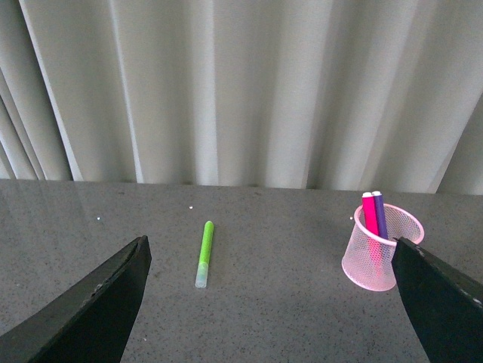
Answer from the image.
- What forward distance along the tool axis separates the fingertips from the pink pen?
(A) 145 millimeters (B) 761 millimeters (C) 438 millimeters (D) 252 millimeters
- D
- The pink pen, left or right of the fingertips, and how much?
(A) 156 millimeters right (B) 156 millimeters left
- A
